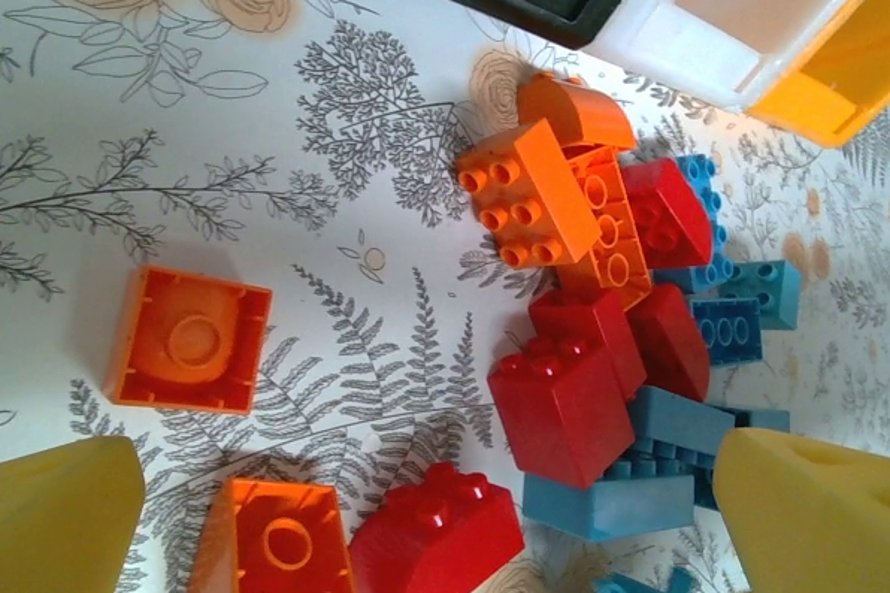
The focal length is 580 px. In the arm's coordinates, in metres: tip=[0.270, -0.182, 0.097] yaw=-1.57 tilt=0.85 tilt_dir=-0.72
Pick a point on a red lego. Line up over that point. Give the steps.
Red lego: at (448, 536)
Going straight down, the gripper lands at: (245, 408)
Offset right in the image ≈ 0.047 m
Offset up in the image ≈ -0.036 m
Image right, in the arm's axes = (cos(yaw), sin(yaw)) = (cos(-1.57), sin(-1.57)) = (0.001, -1.000)
Image up, in the arm's axes = (-sin(yaw), cos(yaw)) = (1.000, 0.001)
Move = offset right * image right + offset up * image up = 0.047 * (0.001, -1.000) + (-0.036) * (1.000, 0.001) = (-0.036, -0.047) m
Goal = tip + move = (0.270, -0.182) + (-0.036, -0.047) = (0.234, -0.229) m
Length of the move = sqrt((-0.036)^2 + (-0.047)^2) = 0.059 m
Already lined up (within 0.02 m)? 0.059 >= 0.02, so no
